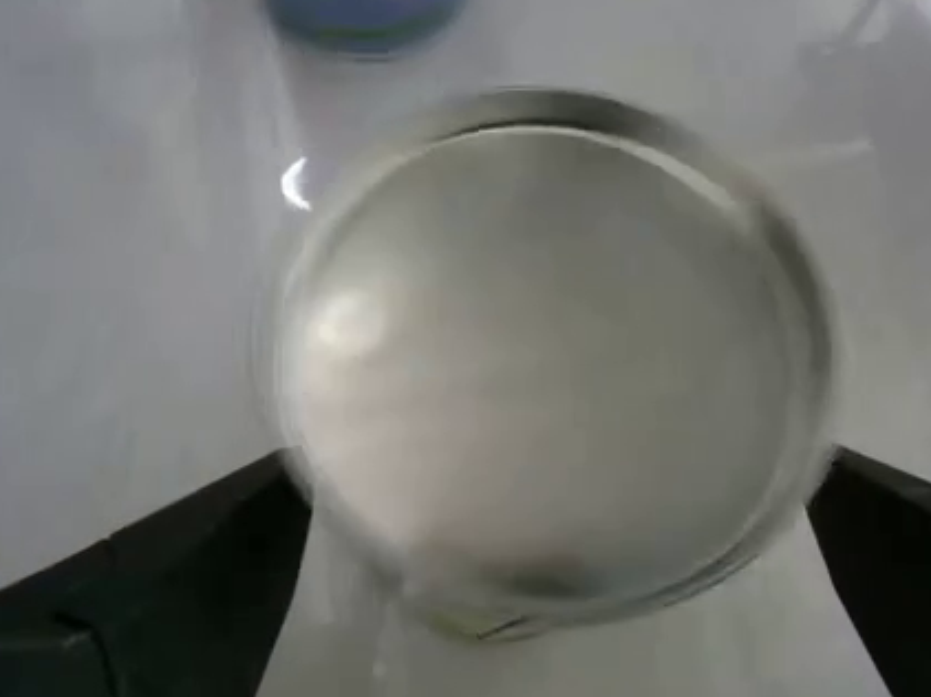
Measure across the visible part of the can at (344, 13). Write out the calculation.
Actual size ≈ 5.5 cm
Endpoints: (272, 13), (455, 13)
Size in the image = 455 − 272 = 183 px
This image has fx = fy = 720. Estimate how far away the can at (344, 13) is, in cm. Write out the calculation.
Distance = focal length × actual size / size in the image = 720 × 5.5 / 183 = 21.6 cm
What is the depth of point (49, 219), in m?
0.20
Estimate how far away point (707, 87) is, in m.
0.23
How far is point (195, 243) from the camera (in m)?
0.20
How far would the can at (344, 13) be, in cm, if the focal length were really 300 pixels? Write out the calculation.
Distance = focal length × actual size / size in the image = 300 × 5.5 / 183 = 9.0 cm
